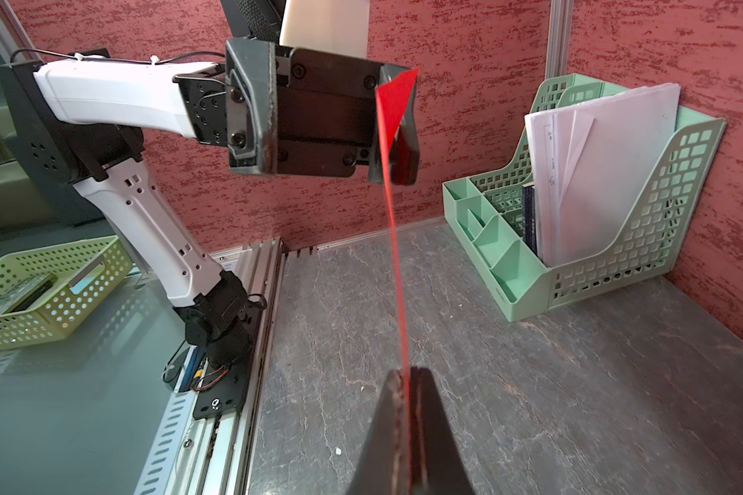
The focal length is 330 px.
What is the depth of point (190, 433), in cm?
47.0
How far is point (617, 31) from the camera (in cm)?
61.8
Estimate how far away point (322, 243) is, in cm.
87.3
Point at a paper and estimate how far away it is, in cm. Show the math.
Position in the image: (596, 142)
Edge pixels: (601, 98), (615, 237)
Size in pixels = √((615 − 601)² + (237 − 98)²) = 140 px
Real size ≈ 22.0 cm
Distance = focal length × real size ÷ size in pixels = 330 × 22.0 ÷ 140 = 51.9 cm
